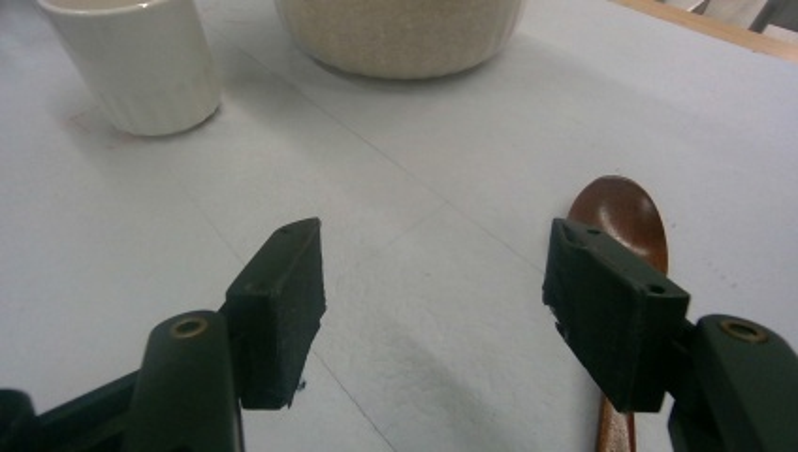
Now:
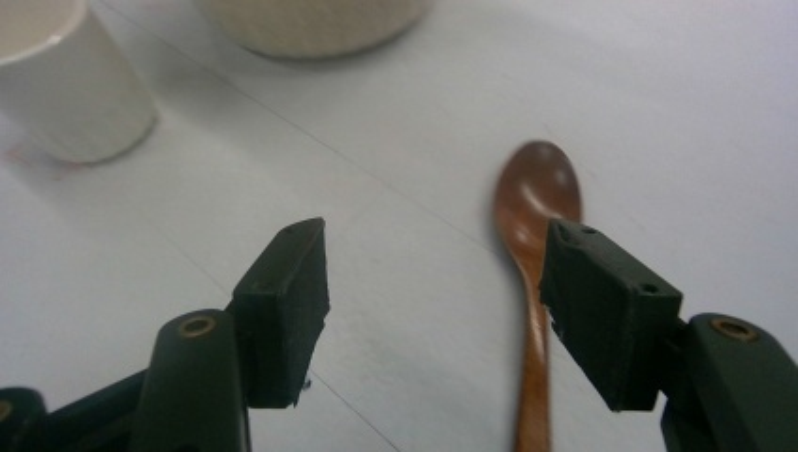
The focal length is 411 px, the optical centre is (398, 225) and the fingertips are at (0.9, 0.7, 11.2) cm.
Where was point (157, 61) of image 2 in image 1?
[232, 63]
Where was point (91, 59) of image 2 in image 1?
[176, 31]
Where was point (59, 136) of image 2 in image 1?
[125, 102]
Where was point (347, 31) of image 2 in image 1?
[424, 52]
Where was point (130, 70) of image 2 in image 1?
[208, 55]
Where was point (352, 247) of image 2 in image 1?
[402, 257]
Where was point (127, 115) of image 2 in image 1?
[193, 95]
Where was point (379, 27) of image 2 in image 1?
[455, 55]
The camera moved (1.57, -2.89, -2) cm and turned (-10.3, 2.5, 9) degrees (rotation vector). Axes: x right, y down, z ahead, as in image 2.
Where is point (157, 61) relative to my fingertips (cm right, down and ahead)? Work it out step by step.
Match in image 1: (232, 63)
Lens distortion: small
With the camera's turn undone = (232, 63) rotated by (10.3, -2.5, -9) degrees = (162, 0)
Shift in y = 0 - 61 = -61 px
Pixels from centre = 0 - 225 = -225 px
Depth = (focal length · move down - pixels from centre · move ahead) / shift = (411 · (-2.89) - (-225) · (-2)) / (-61) = (-1187.79 - 450) / (-61) = -1637.79 / (-61) = 26.8 cm
Right of the camera ≈ -15.9 cm
Down from the camera ≈ -10.9 cm
Offset = (right, down, depth) - fingertips = (-15.9, -10.9, 26.8) - (0.9, 0.7, 11.2) = (-16.8, -11.6, 15.6) cm
Would closing now pinch that exact spot? no
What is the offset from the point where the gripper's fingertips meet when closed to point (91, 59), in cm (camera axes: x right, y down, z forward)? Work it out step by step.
Match in image 1: (176, 31)
Lens distortion: small
With the camera's turn undone = (176, 31) rotated by (10.3, -2.5, -9) degrees = (89, -30)
Shift in y = -30 - 59 = -89 px
Pixels from centre = -30 - 225 = -255 px
Depth = (focal length · move down - pixels from centre · move ahead) / shift = (411 · (-2.89) - (-255) · (-2)) / (-89) = (-1187.79 - 510) / (-89) = -1697.79 / (-89) = 19.1 cm
Right of the camera ≈ -14.4 cm
Down from the camera ≈ -7.8 cm
Offset = (right, down, depth) - fingertips = (-14.4, -7.8, 19.1) - (0.9, 0.7, 11.2) = (-15.3, -8.5, 7.9) cm
Would closing now pinch that exact spot? no
